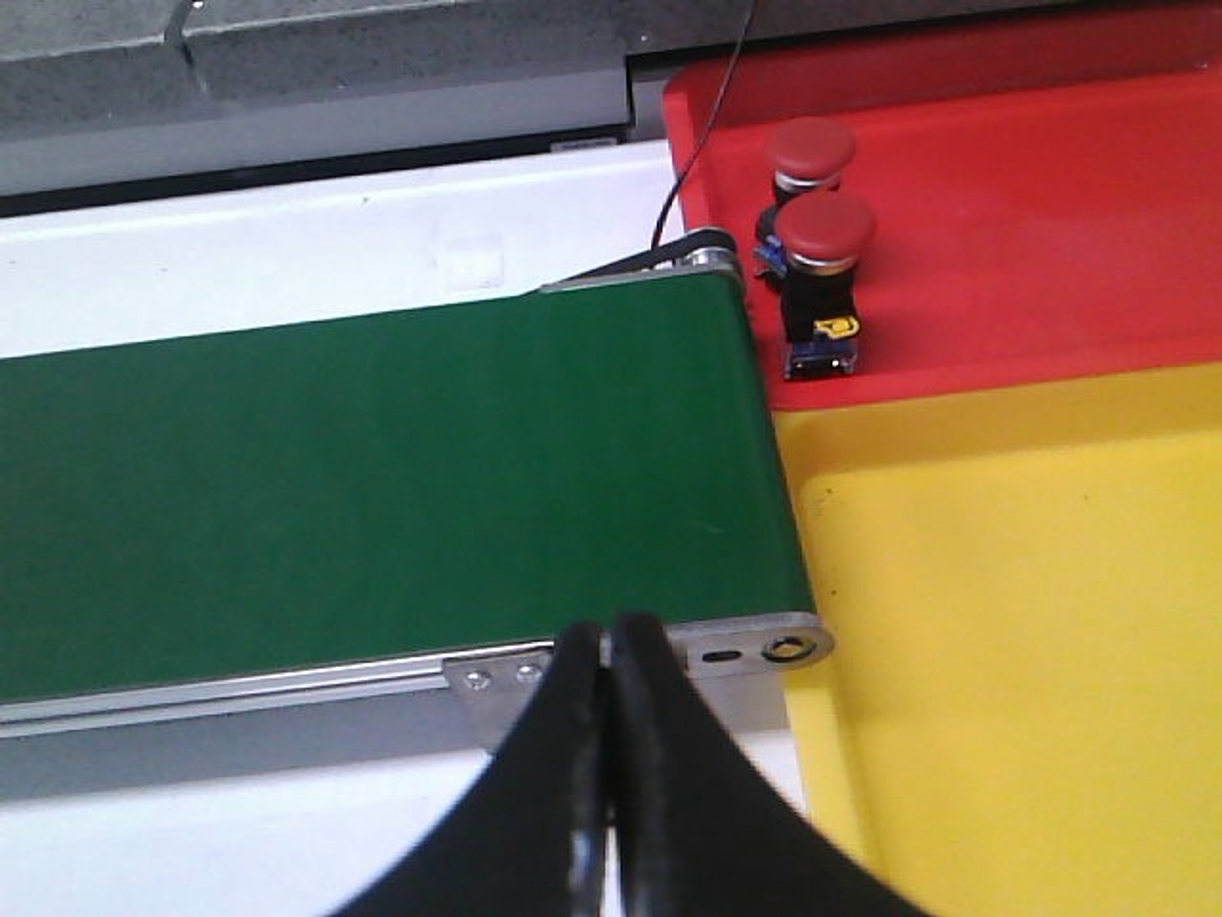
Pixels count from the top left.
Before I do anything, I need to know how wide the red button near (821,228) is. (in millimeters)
The width of the red button near (821,228) is 36 mm.
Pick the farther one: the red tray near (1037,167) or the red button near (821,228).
Checking the red tray near (1037,167) against the red button near (821,228), the farther from the camera turns out to be the red tray.
